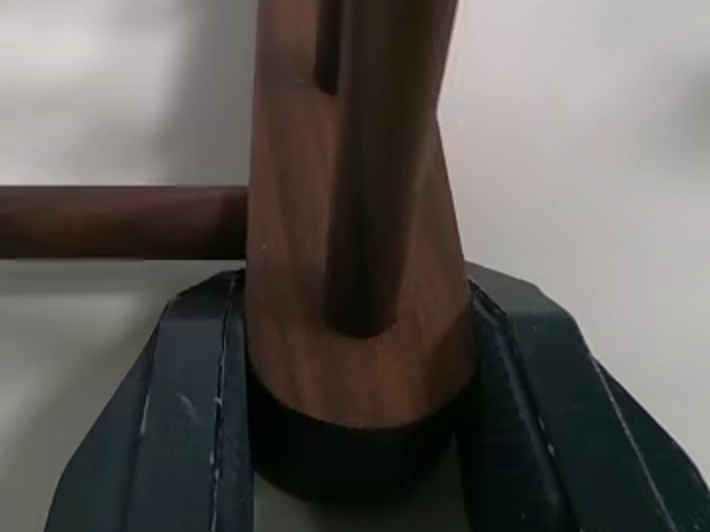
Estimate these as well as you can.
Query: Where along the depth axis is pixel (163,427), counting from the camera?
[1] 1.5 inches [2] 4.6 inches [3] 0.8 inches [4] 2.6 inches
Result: [4] 2.6 inches
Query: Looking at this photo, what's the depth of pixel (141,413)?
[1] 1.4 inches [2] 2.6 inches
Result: [2] 2.6 inches
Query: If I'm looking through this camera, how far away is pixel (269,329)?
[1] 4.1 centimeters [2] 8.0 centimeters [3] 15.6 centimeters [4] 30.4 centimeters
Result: [2] 8.0 centimeters
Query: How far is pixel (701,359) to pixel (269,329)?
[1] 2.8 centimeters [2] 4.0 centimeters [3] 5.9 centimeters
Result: [3] 5.9 centimeters
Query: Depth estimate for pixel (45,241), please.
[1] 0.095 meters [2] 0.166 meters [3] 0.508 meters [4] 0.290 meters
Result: [1] 0.095 meters
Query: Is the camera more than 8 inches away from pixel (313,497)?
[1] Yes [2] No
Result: [2] No
